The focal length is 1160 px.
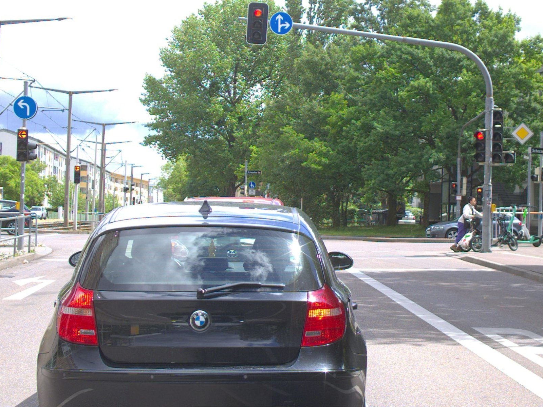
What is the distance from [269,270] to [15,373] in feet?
13.7

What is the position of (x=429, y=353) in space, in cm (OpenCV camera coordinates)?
(151, 143, 1113)

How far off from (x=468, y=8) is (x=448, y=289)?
42084 mm

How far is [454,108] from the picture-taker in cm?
5705

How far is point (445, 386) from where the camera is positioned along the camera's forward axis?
30.2 feet

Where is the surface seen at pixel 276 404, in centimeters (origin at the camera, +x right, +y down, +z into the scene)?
(2, 94, 544)

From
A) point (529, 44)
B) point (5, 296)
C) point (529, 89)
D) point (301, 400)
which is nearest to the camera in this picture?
point (301, 400)

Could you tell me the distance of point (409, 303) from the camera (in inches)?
640

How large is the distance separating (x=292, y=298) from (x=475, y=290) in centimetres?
1361

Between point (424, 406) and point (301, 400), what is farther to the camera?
point (424, 406)

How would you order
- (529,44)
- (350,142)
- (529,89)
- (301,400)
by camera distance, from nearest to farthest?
(301,400)
(529,44)
(529,89)
(350,142)

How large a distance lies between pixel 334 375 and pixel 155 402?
0.86 meters

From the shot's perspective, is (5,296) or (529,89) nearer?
(5,296)

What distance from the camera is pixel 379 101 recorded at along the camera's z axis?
58450 mm

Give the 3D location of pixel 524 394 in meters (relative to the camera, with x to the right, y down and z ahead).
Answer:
(1.92, 1.44, 8.84)

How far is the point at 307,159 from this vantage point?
6745 cm

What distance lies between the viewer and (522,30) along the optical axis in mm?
59751

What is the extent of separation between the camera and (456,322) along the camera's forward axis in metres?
14.0

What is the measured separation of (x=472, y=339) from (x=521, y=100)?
45955 mm

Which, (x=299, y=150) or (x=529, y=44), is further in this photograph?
(x=299, y=150)

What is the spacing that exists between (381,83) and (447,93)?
550 centimetres

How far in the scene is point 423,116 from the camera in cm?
6006

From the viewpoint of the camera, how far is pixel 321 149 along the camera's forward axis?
65.0 meters
